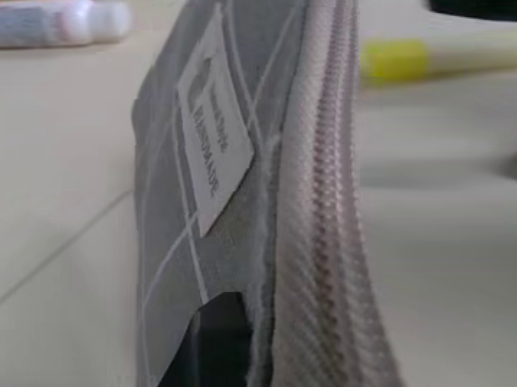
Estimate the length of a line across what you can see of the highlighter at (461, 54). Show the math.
True span ≈ 2.2 cm
Edge pixels: (460, 37), (463, 73)
Span in the image = √((463 − 460)² + (73 − 37)²) = 36 px
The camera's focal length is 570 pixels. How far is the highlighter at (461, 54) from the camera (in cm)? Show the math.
Depth = focal length × true span / span in the image = 570 × 2.2 / 36 = 34.8 cm
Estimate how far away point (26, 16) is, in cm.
47.5
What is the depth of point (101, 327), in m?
0.22
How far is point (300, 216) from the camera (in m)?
0.07
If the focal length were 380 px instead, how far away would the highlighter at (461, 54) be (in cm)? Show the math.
Depth = focal length × true span / span in the image = 380 × 2.2 / 36 = 23.2 cm
